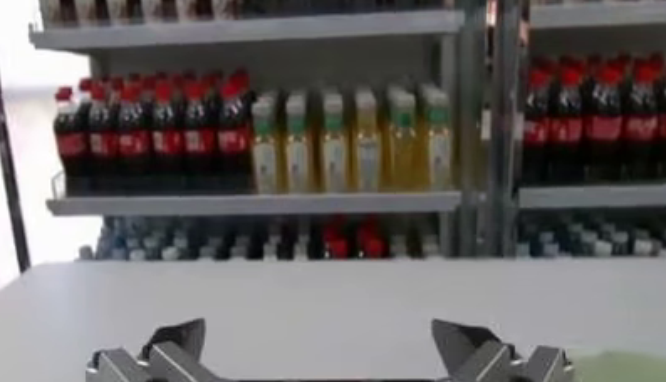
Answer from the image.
The surface at column 9, row 30 has a depth from the camera of 1.64m.
From the look of it, the surface at column 136, row 235 is 1.37m from the camera.
In the real scene, the surface at column 9, row 30 and the surface at column 252, row 345 are separated by 1.63m, point to point.
The real-world distance between the surface at column 453, row 74 and the surface at column 126, row 20 is approximately 0.74m.
The camera is separated from the surface at column 232, row 221 by 1.42m.
